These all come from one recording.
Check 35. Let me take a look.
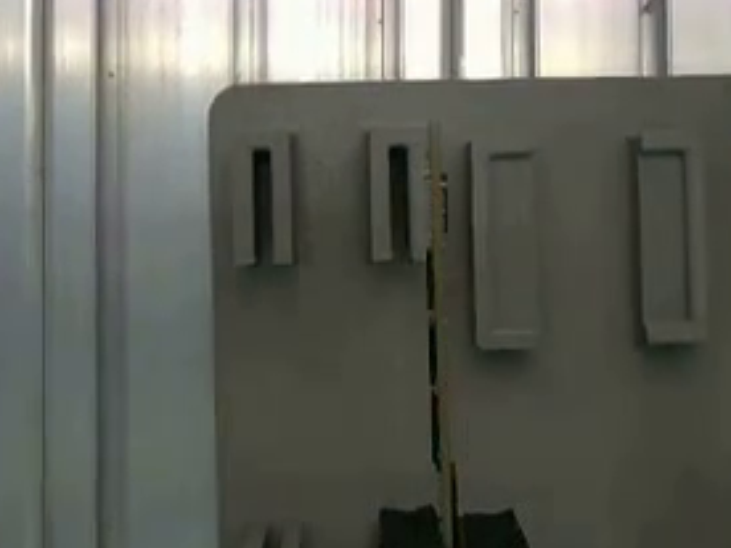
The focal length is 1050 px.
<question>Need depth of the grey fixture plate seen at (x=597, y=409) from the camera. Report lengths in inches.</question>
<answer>Roughly 12.0 inches.</answer>
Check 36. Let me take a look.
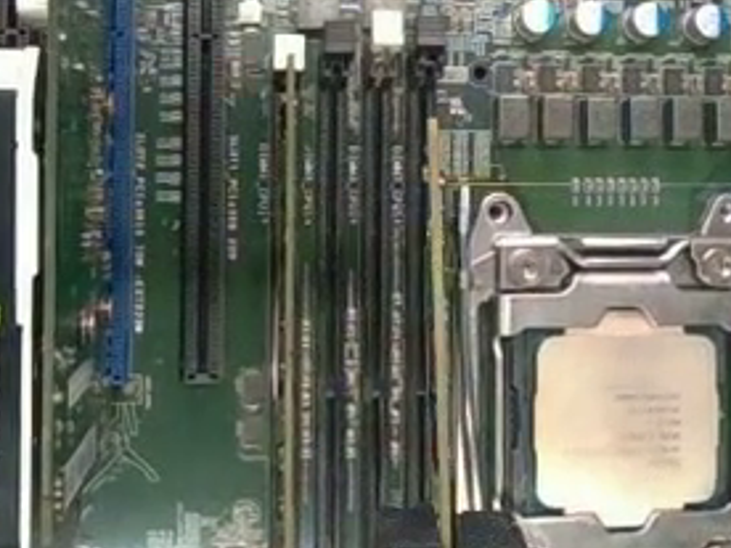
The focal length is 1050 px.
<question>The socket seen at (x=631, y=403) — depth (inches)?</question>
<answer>About 9.6 inches.</answer>
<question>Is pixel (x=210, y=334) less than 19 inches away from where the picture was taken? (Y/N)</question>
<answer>Y</answer>
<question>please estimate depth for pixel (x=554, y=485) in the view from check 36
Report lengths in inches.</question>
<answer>Depth: 9.6 inches.</answer>
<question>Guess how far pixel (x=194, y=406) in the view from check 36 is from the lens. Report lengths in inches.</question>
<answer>Somewhere near 9.5 inches.</answer>
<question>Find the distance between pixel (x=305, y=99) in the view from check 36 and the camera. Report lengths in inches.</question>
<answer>Its depth is about 9.3 inches.</answer>
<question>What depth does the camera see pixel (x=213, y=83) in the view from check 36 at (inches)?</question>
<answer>Approximately 9.0 inches.</answer>
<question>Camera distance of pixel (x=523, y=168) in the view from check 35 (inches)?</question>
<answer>Close to 11.4 inches.</answer>
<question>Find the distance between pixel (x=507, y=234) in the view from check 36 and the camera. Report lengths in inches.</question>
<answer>9.5 inches from the camera.</answer>
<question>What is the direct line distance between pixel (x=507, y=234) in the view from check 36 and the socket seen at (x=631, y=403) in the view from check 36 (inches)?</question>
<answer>I get 1.9 inches.</answer>
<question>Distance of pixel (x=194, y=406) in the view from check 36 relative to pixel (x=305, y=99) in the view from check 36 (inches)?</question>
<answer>Just about 2.9 inches.</answer>
